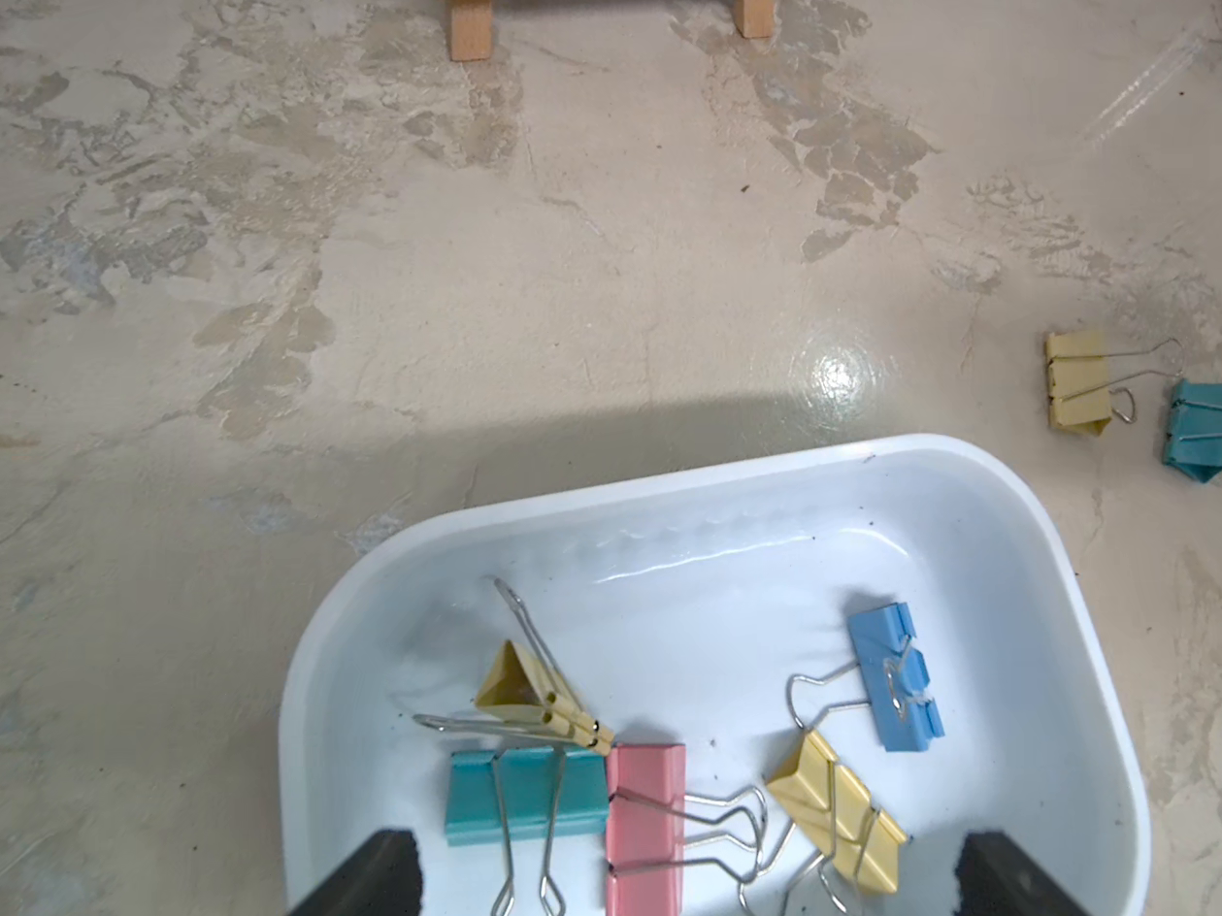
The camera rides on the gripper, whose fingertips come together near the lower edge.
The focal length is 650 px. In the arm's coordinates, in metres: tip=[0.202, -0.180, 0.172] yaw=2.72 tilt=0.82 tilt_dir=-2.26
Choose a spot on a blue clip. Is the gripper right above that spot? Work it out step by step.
Blue clip: pixel (891, 662)
Going straight down, the gripper lands at: (587, 782)
Error right in the image ≈ 0.114 m
Error up in the image ≈ 0.037 m
Image right, in the arm's axes = (cos(yaw), sin(yaw)) = (cos(2.72), sin(2.72)) = (-0.912, 0.409)
Image up, in the arm's axes = (-sin(yaw), cos(yaw)) = (-0.409, -0.912)
Move = error right × image right + error up × image up = 0.114 × (-0.912, 0.409) + 0.037 × (-0.409, -0.912) = (-0.119, 0.013) m
Target = tip + move = (0.202, -0.180) + (-0.119, 0.013) = (0.083, -0.167) m
Length of the move = √((-0.119)² + 0.013²) = 0.120 m
Lined up (within 0.02 m)? 0.120 ≥ 0.02, so no
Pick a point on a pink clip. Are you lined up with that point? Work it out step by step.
Pink clip: pixel (644, 767)
Going straight down, the gripper lands at: (587, 782)
Error right in the image ≈ 0.019 m
Error up in the image ≈ 0.003 m
Image right, in the arm's axes = (cos(yaw), sin(yaw)) = (cos(2.72), sin(2.72)) = (-0.912, 0.409)
Image up, in the arm's axes = (-sin(yaw), cos(yaw)) = (-0.409, -0.912)
Move = error right × image right + error up × image up = 0.019 × (-0.912, 0.409) + 0.003 × (-0.409, -0.912) = (-0.019, 0.005) m
Target = tip + move = (0.202, -0.180) + (-0.019, 0.005) = (0.183, -0.175) m
Length of the move = √((-0.019)² + 0.005²) = 0.01965 m
Lined up (within 0.02 m)? 0.01965 < 0.02, so yes
